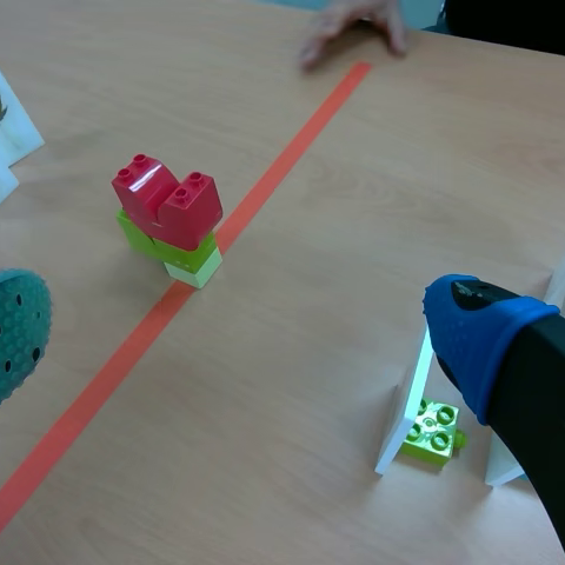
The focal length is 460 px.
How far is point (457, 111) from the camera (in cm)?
47.1
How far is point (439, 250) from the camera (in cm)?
37.5
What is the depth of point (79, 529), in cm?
27.8
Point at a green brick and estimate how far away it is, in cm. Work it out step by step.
Pixel: (434, 434)
Endpoints: (426, 462), (447, 405)
Size in pixels = sqrt((447 - 426)^2 + (462 - 405)^2) = 61 px
Actual size ≈ 3.6 cm
Distance = focal length * actual size / size in pixels = 460 * 3.6 / 61 = 27.1 cm
